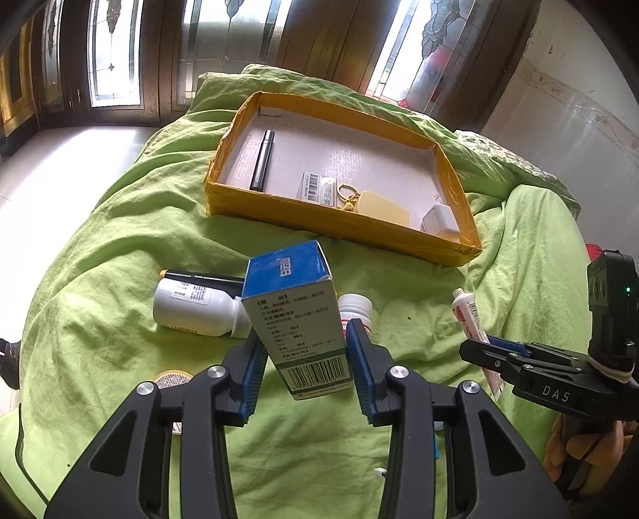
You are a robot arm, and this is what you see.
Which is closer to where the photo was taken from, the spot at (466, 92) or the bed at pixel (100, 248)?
The bed at pixel (100, 248) is closer.
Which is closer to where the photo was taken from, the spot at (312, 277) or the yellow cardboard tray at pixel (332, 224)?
The spot at (312, 277) is closer.
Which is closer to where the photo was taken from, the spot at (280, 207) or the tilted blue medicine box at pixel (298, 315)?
The tilted blue medicine box at pixel (298, 315) is closer.
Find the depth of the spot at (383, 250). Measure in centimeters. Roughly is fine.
Roughly 24 centimeters from the viewpoint.
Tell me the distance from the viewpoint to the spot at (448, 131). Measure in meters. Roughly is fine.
I'd say 0.49 meters.
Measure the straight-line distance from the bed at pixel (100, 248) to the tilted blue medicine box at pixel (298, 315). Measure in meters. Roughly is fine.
~0.19 meters
